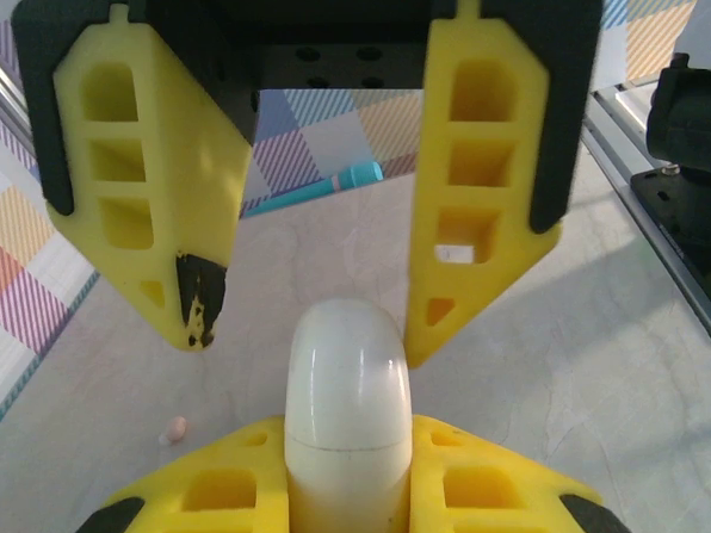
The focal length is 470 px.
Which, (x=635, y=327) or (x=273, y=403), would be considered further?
(x=273, y=403)

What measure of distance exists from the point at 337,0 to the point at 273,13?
0.016 m

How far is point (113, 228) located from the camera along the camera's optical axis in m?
0.090

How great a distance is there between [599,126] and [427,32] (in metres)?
0.539

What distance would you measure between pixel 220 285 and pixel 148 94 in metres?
0.046

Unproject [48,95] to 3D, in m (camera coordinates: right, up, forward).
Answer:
(-0.055, 0.030, 0.082)

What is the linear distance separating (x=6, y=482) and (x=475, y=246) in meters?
0.563

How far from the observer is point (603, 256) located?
0.414 m

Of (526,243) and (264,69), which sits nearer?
(526,243)

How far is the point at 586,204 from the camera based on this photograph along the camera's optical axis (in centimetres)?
47.1

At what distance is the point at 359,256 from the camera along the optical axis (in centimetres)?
53.3

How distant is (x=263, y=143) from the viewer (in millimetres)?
710

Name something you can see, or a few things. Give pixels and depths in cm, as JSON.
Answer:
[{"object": "tiny pink earbud", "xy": [174, 431], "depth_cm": 41.6}, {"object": "white oval charging case", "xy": [345, 401], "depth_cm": 6.5}]

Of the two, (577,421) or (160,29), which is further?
(577,421)

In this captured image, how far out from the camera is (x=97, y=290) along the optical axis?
693 millimetres

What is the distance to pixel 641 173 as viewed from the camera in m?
0.464

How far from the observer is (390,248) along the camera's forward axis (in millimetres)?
525

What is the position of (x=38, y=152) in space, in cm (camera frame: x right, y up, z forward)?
(-5.9, 2.1, 8.5)
